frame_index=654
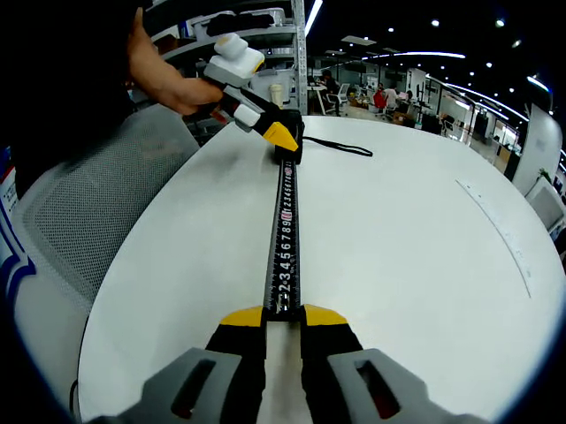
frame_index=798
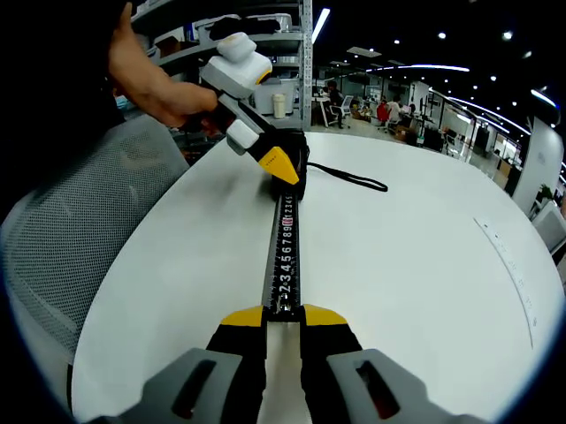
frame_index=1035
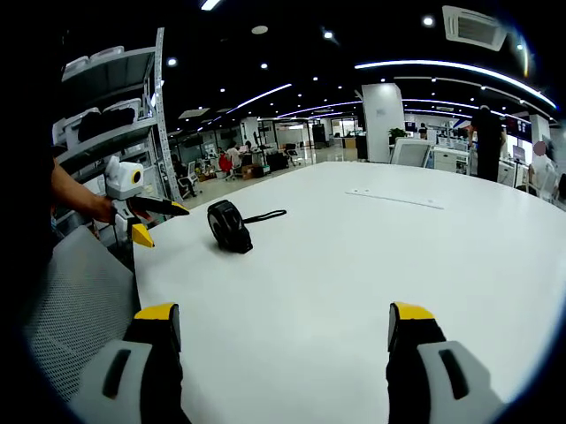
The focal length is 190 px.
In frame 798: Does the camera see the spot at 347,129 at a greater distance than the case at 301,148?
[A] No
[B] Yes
B
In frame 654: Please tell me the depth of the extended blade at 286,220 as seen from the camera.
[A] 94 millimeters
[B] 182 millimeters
B
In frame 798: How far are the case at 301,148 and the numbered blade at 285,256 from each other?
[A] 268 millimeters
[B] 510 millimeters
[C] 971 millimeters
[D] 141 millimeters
D
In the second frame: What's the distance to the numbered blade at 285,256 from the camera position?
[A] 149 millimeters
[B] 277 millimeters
A
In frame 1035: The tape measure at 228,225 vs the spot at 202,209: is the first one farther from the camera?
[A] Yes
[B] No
B
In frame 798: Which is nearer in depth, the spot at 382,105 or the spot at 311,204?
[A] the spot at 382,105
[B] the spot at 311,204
B
